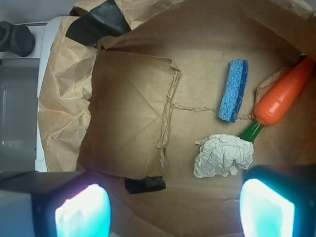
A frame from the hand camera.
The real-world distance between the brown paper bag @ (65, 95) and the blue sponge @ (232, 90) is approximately 0.16 m.
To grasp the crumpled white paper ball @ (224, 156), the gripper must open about 0.06 m.
